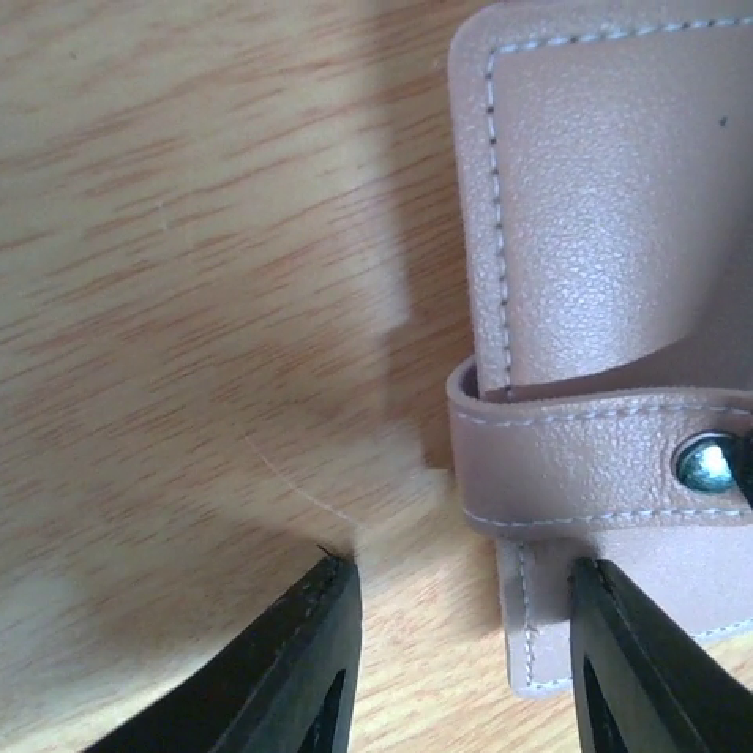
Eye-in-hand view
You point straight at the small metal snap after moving 3.0 cm to the right and 2.8 cm up.
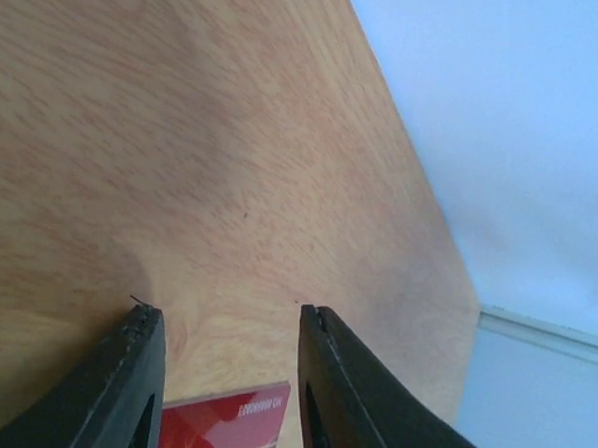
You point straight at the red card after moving 0.2 cm to the left and 5.3 cm down.
